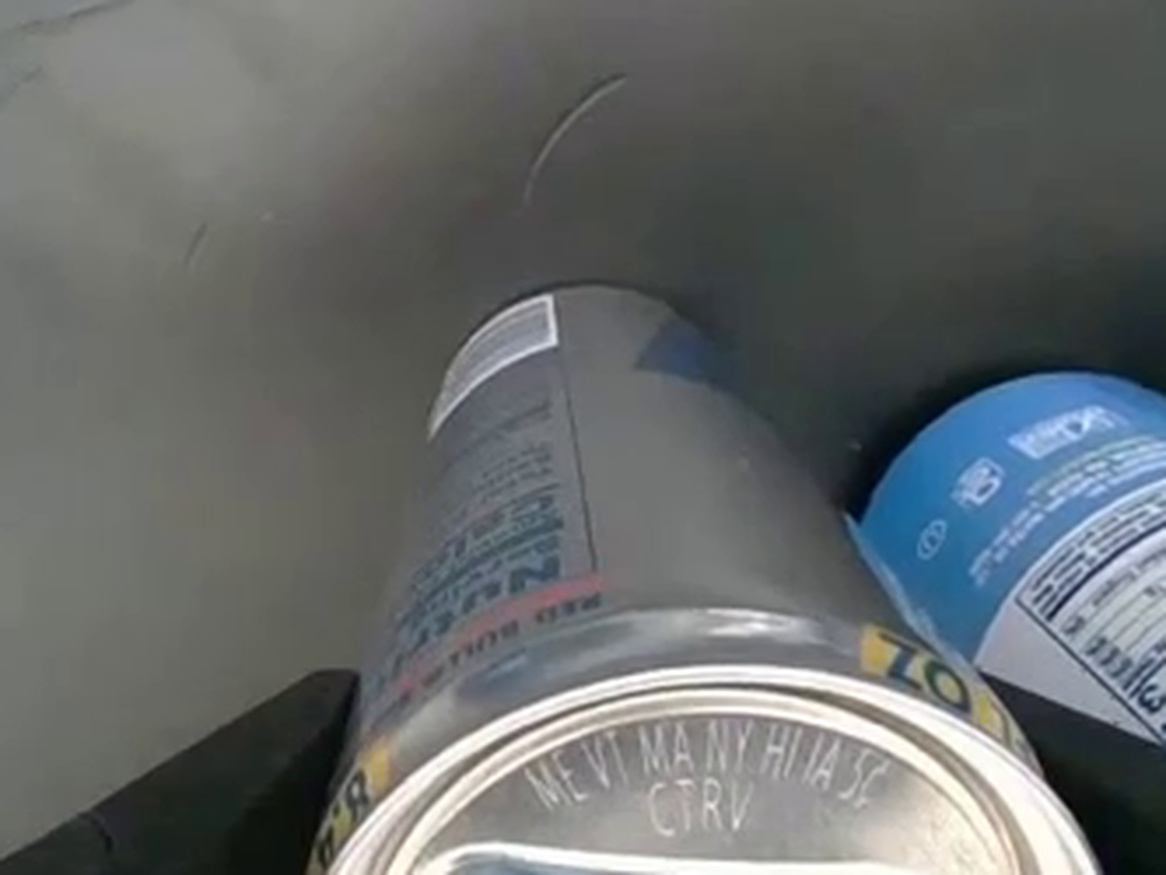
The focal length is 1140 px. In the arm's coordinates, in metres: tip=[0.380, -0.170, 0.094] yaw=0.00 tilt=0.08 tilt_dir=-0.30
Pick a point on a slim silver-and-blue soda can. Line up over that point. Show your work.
Slim silver-and-blue soda can: at (561, 551)
Going straight down, the gripper lands at: (639, 724)
Gap right in the picture ≈ -0.009 m
Gap up in the picture ≈ 0.027 m
Picture right, in the arm's axes = (cos(yaw), sin(yaw)) = (cos(0.00), sin(0.00)) = (1.000, 0.000)
Picture up, in the arm's axes = (-sin(yaw), cos(yaw)) = (0.000, 1.000)
Move = gap right × picture right + gap up × picture up = -0.009 × (1.000, 0.000) + 0.027 × (0.000, 1.000) = (-0.009, 0.027) m
Goal = tip + move = (0.380, -0.170) + (-0.009, 0.027) = (0.371, -0.143) m
Length of the move = √((-0.009)² + 0.027²) = 0.028 m
Lined up to begin with (within 0.02 m)? 0.028 ≥ 0.02, so no
